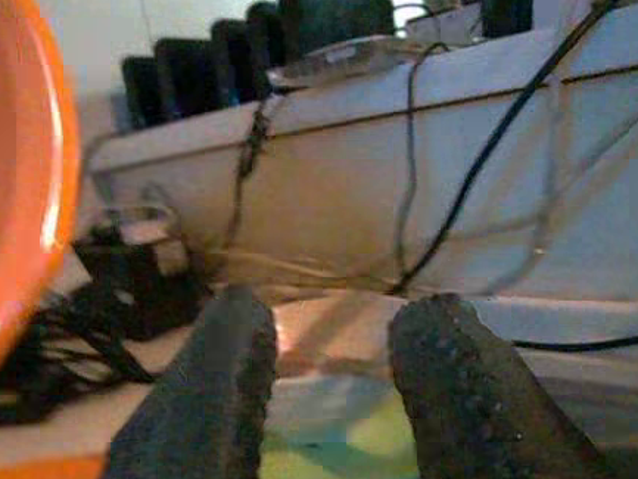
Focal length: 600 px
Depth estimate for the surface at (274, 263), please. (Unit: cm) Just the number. 60.9
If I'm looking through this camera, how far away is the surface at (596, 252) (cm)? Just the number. 40.7
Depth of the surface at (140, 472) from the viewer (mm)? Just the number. 60
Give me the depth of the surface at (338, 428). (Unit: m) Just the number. 0.331
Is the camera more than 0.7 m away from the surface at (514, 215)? No
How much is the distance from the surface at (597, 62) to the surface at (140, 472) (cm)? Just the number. 39.3
